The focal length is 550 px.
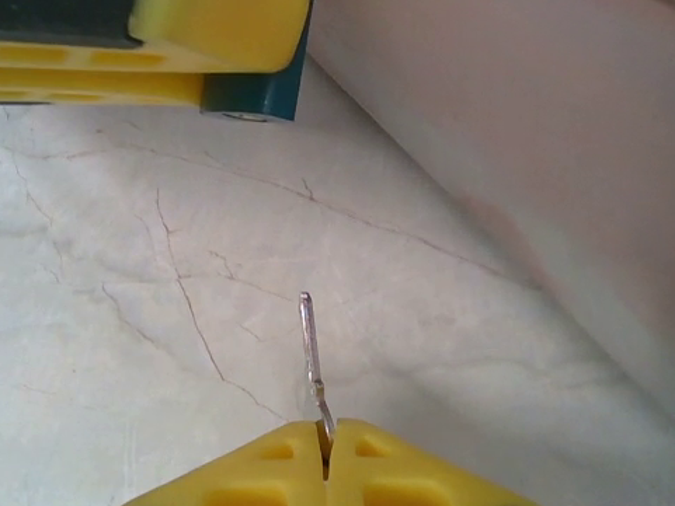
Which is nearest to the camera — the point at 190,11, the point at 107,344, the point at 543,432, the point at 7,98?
the point at 190,11

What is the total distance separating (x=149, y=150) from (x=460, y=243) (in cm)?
9.5

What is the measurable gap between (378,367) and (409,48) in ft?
0.22

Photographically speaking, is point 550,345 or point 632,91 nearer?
point 632,91

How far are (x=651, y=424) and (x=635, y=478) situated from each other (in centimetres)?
1.1

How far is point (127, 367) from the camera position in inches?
5.15

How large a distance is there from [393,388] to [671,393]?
51 mm

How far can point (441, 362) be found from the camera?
0.392 ft

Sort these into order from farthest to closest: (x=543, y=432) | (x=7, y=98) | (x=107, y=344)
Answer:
(x=107, y=344) → (x=543, y=432) → (x=7, y=98)

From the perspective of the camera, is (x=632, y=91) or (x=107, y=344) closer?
(x=632, y=91)

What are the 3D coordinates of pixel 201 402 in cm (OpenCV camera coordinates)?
(-3.1, 3.4, 12.4)

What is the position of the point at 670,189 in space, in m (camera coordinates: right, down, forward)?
(0.043, -0.008, 0.072)

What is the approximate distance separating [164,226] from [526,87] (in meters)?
0.10

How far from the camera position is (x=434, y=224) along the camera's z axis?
0.444 feet

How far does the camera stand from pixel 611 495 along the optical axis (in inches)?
4.06

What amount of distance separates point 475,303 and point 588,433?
0.03m

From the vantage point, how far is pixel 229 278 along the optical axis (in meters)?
0.14

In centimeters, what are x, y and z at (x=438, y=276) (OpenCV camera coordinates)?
(2.3, 0.6, 12.9)

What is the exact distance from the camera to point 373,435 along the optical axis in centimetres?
8.4

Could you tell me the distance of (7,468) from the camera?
12.4 cm

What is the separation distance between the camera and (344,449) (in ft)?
0.26

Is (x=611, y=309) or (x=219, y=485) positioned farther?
(x=611, y=309)

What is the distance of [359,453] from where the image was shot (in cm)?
8.2
